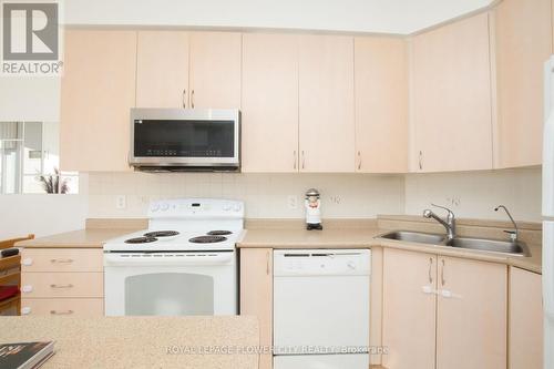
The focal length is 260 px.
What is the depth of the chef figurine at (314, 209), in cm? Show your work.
Endpoints: (311, 188), (314, 229)
Physical span: about 33.0 cm
Apparent span = sqrt((314 - 311)^2 + (229 - 188)^2) = 41 px
Distance = focal length * physical span / apparent span = 260 * 33.0 / 41 = 209.3 cm
